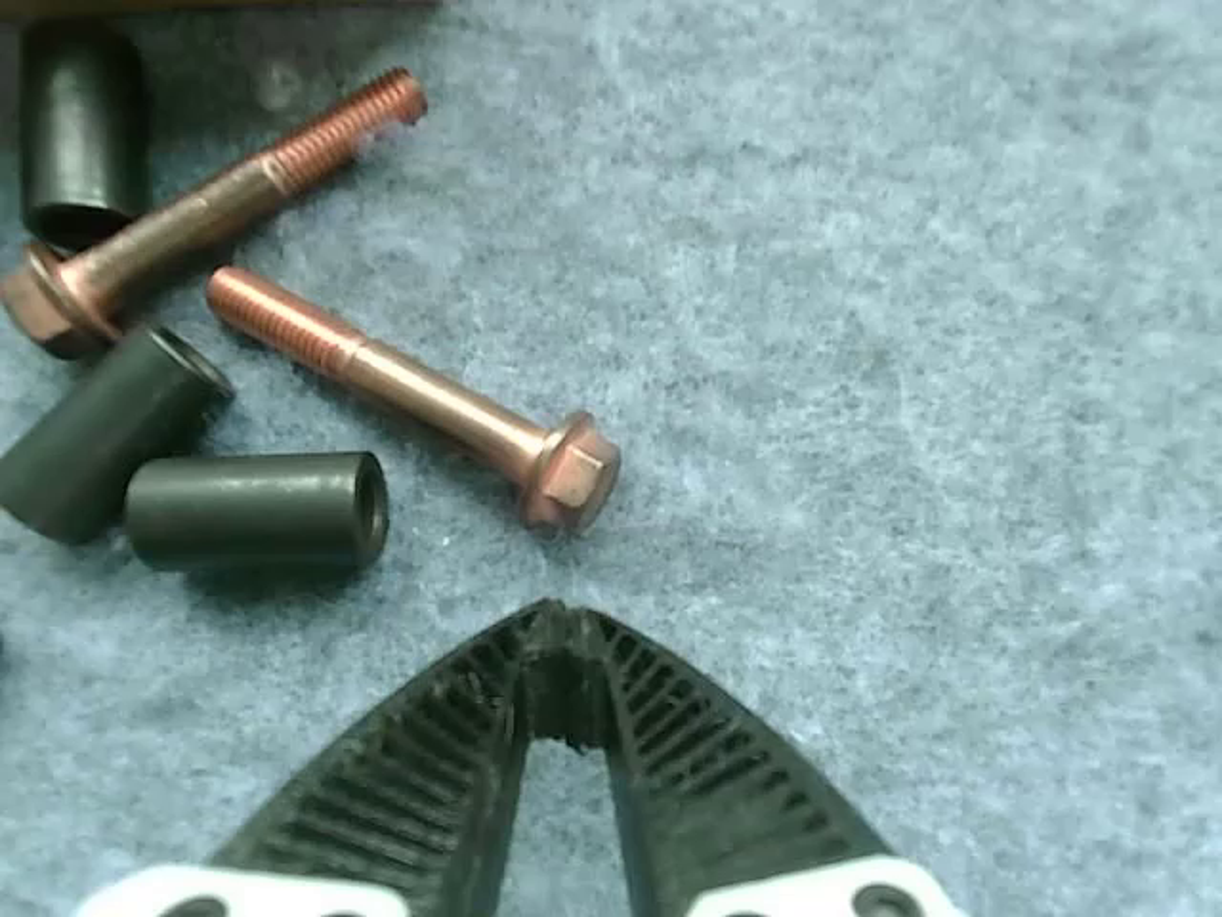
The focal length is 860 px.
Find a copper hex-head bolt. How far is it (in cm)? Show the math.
Pixel: (62, 300)
Endpoints: (16, 320), (355, 156)
Apparent size = √((355 − 16)² + (320 − 156)²) = 377 px
Actual size ≈ 5.8 cm
Distance from the camera = focal length × actual size ÷ apparent size = 860 × 5.8 ÷ 377 = 13.2 cm
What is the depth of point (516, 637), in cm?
11.7
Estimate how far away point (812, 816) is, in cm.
8.7
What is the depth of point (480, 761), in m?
0.095
